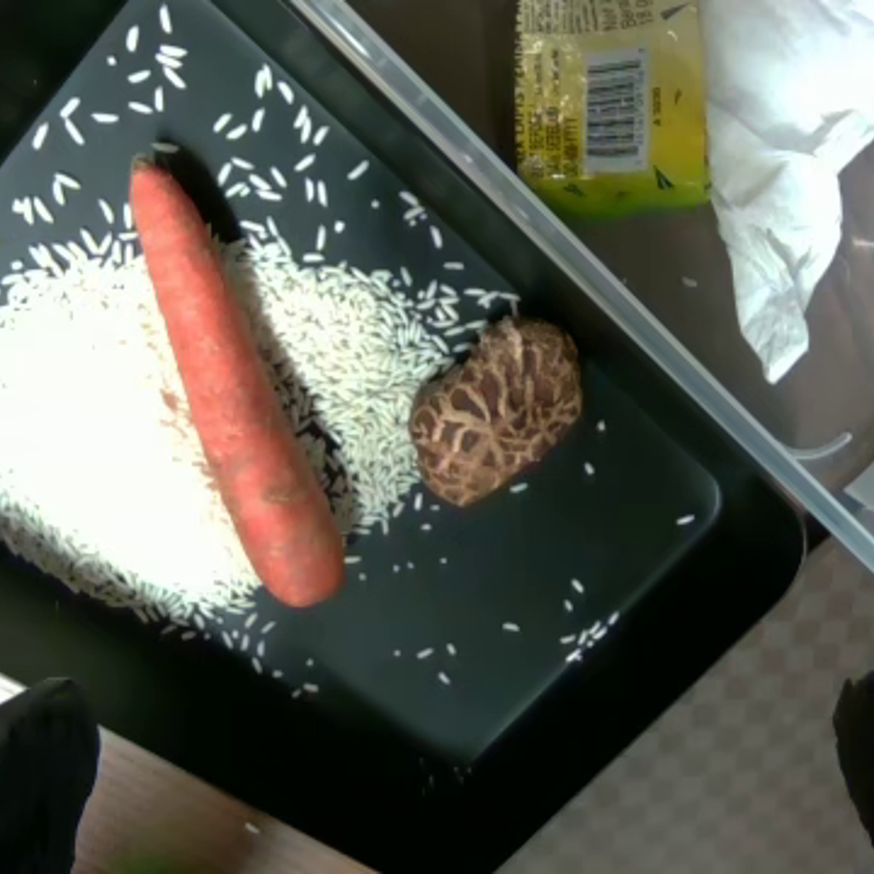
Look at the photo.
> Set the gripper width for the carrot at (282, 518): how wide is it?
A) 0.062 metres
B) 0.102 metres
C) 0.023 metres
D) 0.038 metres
C
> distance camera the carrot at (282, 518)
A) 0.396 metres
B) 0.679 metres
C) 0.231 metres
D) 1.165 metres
C
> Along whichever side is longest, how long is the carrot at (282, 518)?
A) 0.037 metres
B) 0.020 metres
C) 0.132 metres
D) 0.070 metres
C
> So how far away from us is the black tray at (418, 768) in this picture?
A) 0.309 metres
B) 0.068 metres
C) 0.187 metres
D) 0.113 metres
A
